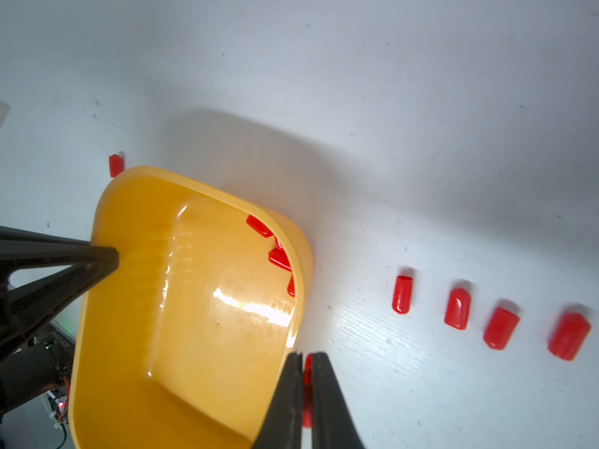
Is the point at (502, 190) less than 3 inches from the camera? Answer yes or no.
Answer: No
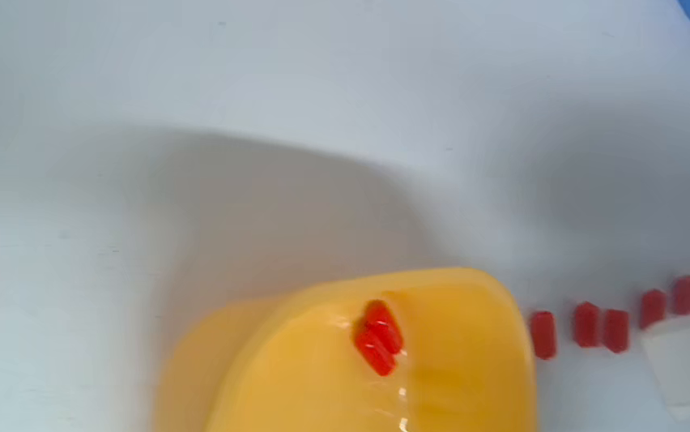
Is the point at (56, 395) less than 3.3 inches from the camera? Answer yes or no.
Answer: No
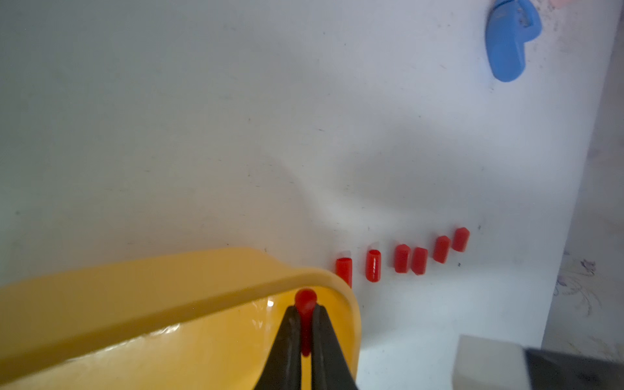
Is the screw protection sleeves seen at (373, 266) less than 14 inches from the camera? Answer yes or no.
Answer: Yes
